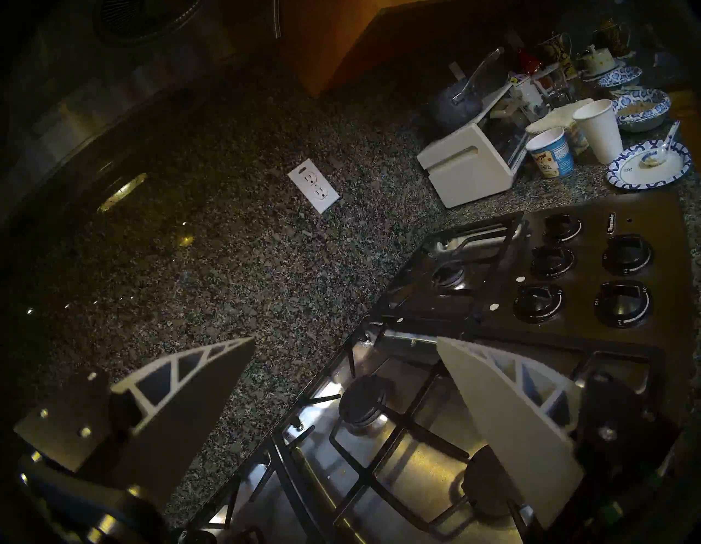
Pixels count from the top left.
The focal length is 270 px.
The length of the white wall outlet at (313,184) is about 11.4 cm.
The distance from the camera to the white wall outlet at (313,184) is 59.3 cm.
